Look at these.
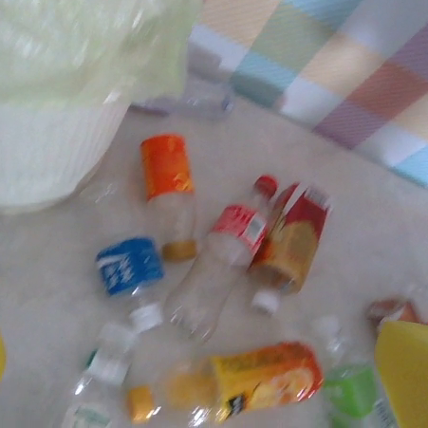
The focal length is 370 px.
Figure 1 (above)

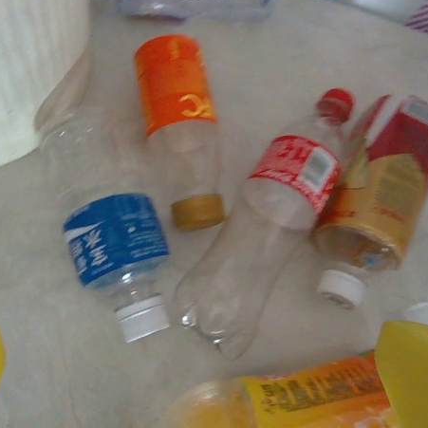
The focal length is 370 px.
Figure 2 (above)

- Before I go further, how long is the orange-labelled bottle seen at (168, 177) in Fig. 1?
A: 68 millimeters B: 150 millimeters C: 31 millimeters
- B
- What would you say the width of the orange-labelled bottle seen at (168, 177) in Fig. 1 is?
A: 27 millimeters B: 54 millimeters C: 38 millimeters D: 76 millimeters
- B
